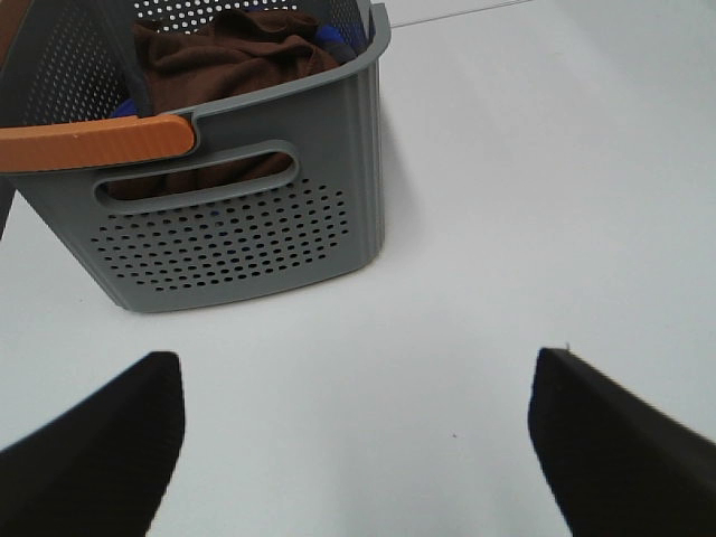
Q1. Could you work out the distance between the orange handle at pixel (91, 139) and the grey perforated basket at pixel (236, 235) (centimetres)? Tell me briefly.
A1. ~11.7 cm

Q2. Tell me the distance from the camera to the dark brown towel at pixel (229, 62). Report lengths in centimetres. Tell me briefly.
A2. The depth is 45.7 cm.

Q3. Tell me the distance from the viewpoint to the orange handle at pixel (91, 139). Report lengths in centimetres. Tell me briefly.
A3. I'd say 29.4 cm.

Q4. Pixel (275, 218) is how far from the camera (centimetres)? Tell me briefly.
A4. I'd say 37.7 cm.

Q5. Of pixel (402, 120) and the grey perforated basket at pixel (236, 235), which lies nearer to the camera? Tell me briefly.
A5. the grey perforated basket at pixel (236, 235)

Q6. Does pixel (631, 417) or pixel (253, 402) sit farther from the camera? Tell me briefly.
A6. It would be pixel (253, 402).

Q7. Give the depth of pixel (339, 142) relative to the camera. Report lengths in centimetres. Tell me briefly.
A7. Pixel (339, 142) sits about 34.2 cm away.

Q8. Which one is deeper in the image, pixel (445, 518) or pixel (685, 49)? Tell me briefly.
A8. I think pixel (685, 49).

